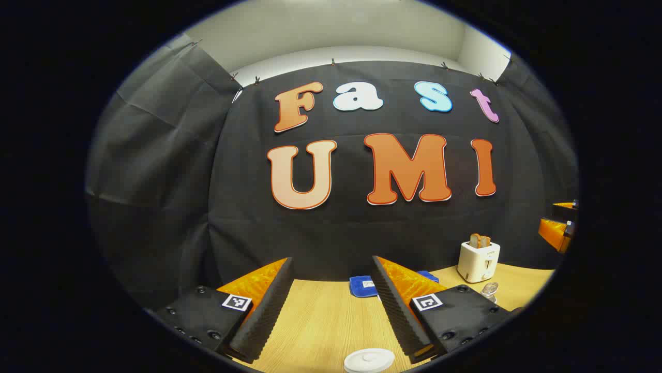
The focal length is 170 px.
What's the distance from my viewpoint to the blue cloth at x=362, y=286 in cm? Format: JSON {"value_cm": 54.5}
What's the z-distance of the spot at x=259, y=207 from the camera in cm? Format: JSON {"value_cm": 69.1}
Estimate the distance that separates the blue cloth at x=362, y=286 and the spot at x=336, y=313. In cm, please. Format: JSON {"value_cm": 18.9}
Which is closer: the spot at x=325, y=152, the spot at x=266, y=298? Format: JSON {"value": "spot at x=266, y=298"}
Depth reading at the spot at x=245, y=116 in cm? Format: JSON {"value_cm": 75.5}
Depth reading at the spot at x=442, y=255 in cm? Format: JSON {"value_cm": 55.6}
